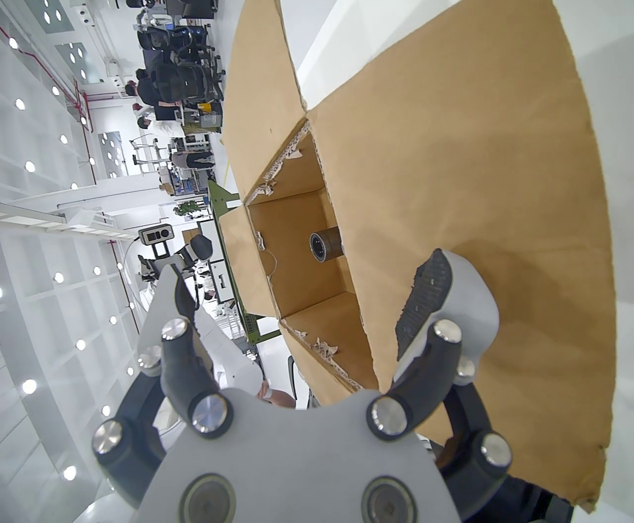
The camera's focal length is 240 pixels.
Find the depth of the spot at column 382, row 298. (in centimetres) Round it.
15 centimetres
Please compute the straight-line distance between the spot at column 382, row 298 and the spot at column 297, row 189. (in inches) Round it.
12 inches
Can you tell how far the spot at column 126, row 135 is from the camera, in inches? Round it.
223 inches
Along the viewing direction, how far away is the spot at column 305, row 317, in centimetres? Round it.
42 centimetres
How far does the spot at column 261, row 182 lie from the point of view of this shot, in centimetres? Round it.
31 centimetres
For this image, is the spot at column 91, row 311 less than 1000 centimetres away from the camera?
yes
